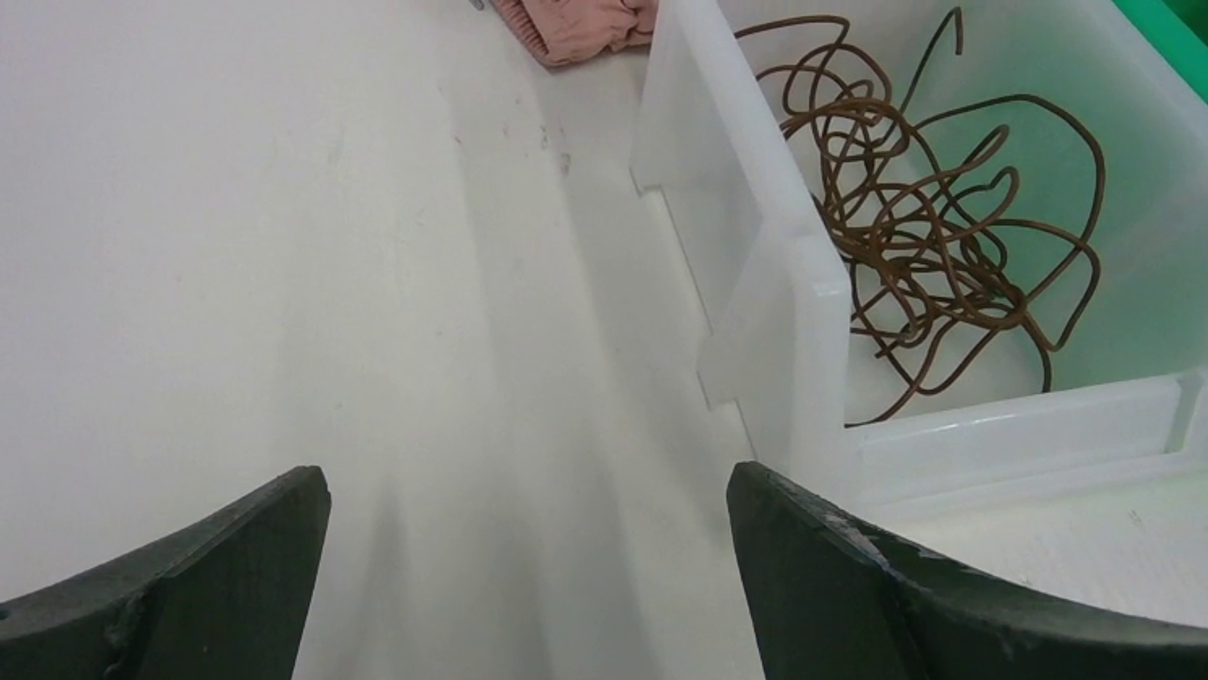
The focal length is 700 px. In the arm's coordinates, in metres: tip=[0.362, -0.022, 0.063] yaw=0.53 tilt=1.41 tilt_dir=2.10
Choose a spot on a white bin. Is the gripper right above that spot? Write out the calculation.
White bin: pixel (988, 445)
Spot straight below the gripper: (533, 557)
Gap right in the picture ≈ 0.114 m
Gap up in the picture ≈ 0.015 m
Picture right, in the arm's axes = (cos(yaw), sin(yaw)) = (cos(0.53), sin(0.53)) = (0.863, 0.506)
Picture up, in the arm's axes = (-sin(yaw), cos(yaw)) = (-0.506, 0.863)
Move = gap right × picture right + gap up × picture up = 0.114 × (0.863, 0.506) + 0.015 × (-0.506, 0.863) = (0.091, 0.071) m
Goal = tip + move = (0.362, -0.022) + (0.091, 0.071) = (0.453, 0.049) m
Distance to move = √(0.091² + 0.071²) = 0.115 m
Lined up (within 0.02 m)? 0.115 ≥ 0.02, so no
